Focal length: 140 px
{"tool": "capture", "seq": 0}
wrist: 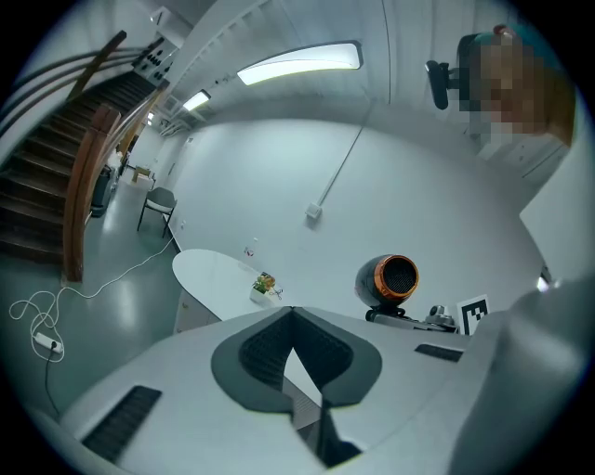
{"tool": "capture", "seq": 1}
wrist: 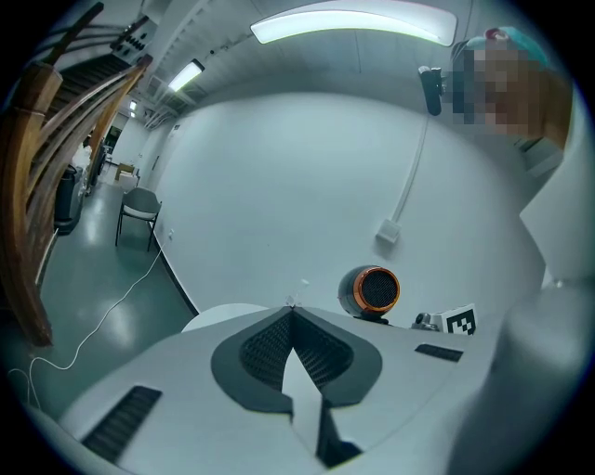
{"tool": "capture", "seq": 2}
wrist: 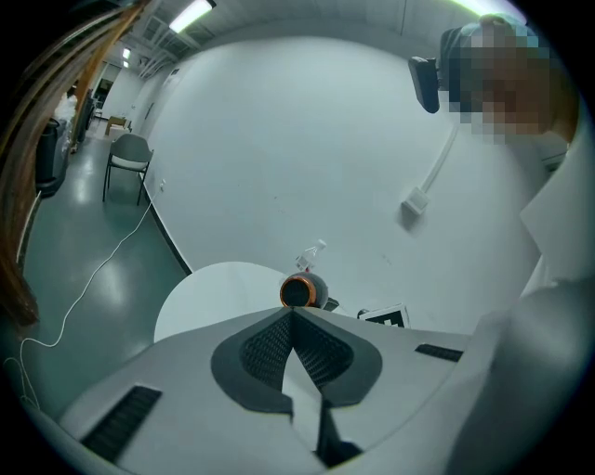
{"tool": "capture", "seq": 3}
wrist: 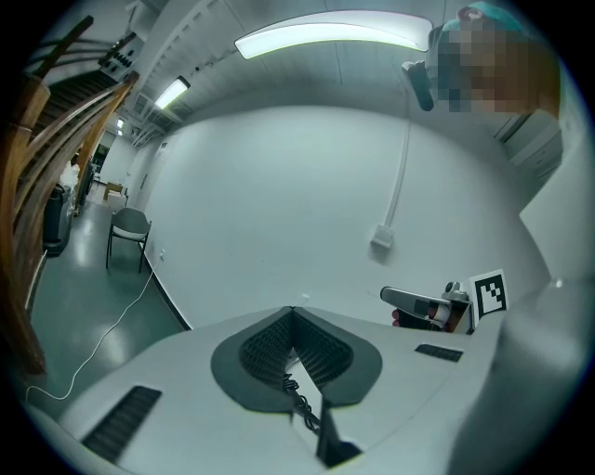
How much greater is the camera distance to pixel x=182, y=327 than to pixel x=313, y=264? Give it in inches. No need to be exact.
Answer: 11 inches
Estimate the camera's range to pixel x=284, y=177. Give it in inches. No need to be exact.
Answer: 33 inches
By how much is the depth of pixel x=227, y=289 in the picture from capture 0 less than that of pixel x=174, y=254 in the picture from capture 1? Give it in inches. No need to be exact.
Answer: 25 inches
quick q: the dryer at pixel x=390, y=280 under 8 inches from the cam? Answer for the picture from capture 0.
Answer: Yep
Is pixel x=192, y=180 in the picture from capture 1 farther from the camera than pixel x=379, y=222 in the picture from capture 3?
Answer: Yep
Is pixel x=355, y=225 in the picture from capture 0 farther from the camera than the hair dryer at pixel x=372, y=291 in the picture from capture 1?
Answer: Yep
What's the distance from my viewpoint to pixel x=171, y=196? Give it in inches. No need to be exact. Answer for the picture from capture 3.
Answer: 52 inches
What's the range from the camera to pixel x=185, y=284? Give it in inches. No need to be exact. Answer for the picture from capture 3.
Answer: 40 inches
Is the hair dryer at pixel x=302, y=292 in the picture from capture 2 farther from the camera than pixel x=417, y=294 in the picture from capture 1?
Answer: Nope
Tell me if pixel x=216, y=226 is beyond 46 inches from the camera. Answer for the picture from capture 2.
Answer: Nope
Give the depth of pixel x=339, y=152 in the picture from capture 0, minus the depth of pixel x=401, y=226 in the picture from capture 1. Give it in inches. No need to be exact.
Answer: 16 inches
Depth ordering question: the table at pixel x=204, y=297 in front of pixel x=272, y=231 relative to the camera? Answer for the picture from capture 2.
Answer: Yep
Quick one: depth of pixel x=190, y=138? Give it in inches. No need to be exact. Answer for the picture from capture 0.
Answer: 105 inches
